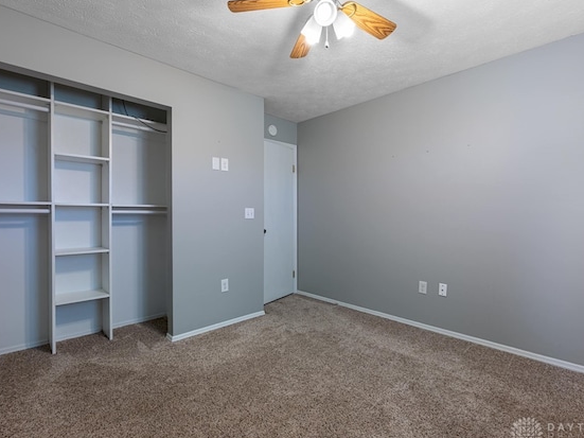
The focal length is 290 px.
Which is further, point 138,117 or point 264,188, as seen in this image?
point 264,188

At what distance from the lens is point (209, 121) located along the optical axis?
276cm

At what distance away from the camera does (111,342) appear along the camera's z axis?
2477 mm

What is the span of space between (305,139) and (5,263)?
3.32 m

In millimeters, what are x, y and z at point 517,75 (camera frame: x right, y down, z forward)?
(1798, -1140, 2293)

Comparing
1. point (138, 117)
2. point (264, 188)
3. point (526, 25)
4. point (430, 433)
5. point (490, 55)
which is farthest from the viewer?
point (264, 188)

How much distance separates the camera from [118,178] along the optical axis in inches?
109

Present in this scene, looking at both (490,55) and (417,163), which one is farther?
(417,163)

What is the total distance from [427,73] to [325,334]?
8.47 feet

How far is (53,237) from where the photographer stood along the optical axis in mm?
2176

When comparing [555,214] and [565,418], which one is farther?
[555,214]

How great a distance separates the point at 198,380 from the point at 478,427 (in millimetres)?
1688

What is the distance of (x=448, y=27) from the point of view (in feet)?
6.39

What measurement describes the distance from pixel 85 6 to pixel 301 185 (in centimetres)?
278

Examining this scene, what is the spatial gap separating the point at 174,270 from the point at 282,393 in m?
1.40

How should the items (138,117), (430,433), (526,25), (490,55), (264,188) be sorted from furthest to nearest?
(264,188) > (138,117) > (490,55) > (526,25) > (430,433)

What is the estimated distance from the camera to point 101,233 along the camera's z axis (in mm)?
2643

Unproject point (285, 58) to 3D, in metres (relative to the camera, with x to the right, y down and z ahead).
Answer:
(-0.05, -1.32, 2.35)

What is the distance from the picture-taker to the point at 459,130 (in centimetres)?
261

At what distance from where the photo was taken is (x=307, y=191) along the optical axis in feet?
12.9

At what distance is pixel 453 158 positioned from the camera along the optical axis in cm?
266

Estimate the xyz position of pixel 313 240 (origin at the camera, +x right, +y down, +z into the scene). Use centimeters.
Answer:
(29, 29, 389)

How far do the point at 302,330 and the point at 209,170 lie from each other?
1.80 m
